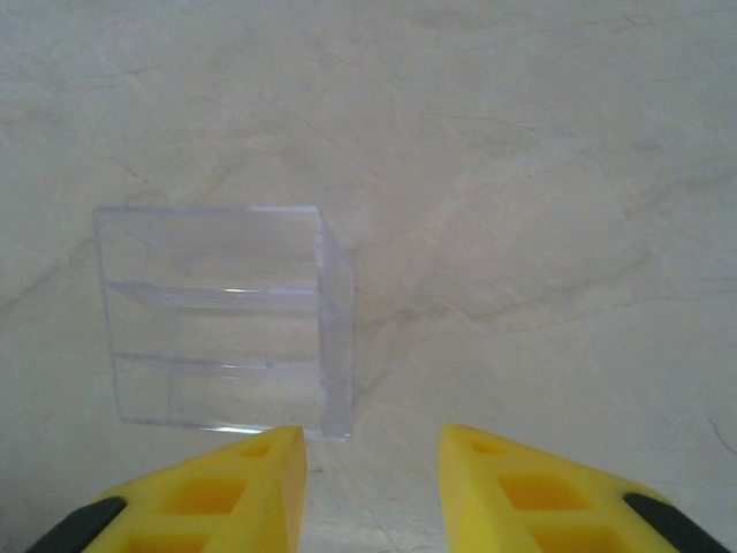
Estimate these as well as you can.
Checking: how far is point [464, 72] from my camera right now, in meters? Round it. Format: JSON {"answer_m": 0.23}
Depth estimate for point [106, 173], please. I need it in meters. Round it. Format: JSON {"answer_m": 0.26}
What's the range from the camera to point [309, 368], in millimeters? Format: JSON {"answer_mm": 246}
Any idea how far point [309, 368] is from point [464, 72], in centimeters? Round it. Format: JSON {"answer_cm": 18}
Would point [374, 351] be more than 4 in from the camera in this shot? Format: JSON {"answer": true}
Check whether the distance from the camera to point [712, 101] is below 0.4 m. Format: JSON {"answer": true}
